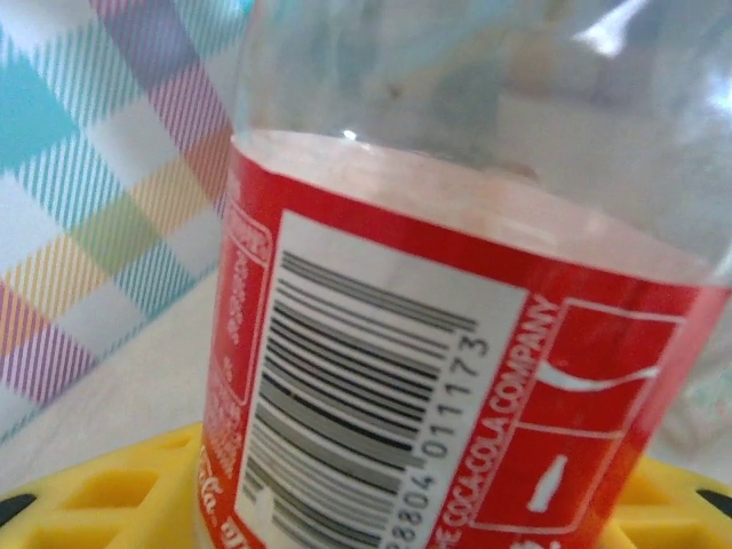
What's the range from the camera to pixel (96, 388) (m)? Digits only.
0.579
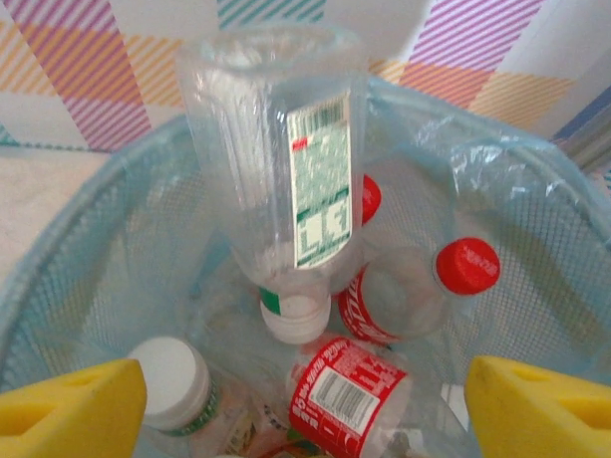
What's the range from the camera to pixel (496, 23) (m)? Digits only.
0.335
